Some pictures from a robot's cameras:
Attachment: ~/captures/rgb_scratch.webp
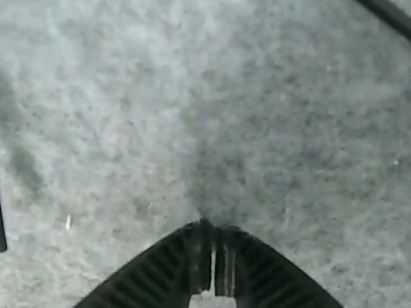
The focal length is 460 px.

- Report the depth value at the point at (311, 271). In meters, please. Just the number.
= 0.127
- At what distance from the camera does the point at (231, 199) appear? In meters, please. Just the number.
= 0.118
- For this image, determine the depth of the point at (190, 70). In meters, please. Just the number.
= 0.102
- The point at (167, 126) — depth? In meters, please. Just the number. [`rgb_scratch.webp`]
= 0.110
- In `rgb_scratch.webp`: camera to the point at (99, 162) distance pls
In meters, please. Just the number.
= 0.117
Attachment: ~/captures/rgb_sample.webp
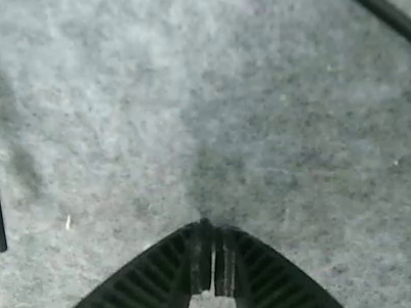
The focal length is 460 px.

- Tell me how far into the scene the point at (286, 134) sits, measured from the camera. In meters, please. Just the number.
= 0.107
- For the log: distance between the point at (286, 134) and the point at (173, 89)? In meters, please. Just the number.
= 0.028
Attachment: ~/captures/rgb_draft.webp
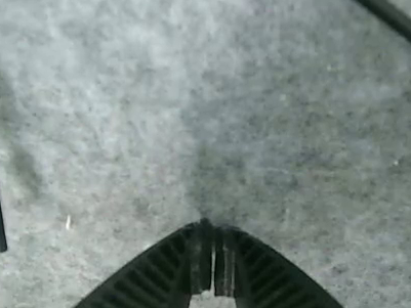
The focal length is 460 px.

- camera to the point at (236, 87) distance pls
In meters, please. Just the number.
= 0.102
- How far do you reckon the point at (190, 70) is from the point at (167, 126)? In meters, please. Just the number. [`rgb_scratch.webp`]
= 0.015
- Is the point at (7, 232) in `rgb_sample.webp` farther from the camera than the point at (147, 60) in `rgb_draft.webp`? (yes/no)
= Yes.
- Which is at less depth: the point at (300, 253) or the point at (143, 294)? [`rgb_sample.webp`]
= point at (143, 294)
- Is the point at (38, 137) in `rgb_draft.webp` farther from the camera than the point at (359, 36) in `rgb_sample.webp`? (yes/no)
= Yes.
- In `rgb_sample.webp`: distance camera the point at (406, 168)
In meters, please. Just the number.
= 0.107
